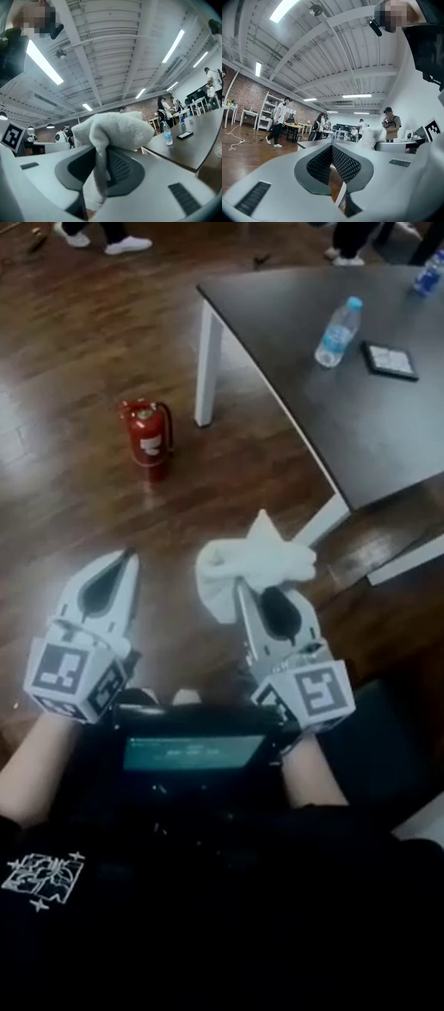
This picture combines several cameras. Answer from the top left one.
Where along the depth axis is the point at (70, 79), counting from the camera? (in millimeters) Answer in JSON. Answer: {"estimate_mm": 1993}
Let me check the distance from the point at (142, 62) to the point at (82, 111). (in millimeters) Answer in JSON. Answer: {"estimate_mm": 4505}
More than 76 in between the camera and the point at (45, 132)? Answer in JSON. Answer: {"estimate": true}
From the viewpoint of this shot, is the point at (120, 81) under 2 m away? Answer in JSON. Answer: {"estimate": false}
